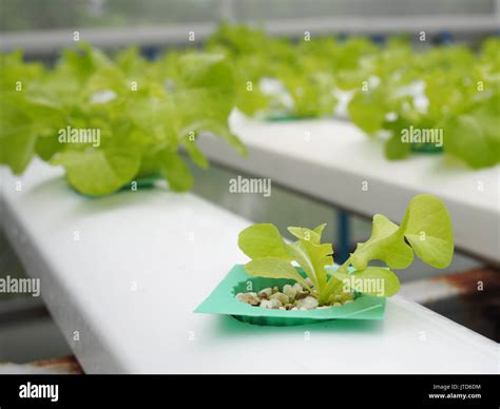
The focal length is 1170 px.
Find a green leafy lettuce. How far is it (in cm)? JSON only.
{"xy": [357, 268], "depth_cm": 43.1}
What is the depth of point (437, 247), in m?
0.435
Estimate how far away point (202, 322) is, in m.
0.435
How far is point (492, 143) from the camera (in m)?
0.588
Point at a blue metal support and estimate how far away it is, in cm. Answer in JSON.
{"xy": [343, 236], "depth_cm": 89.4}
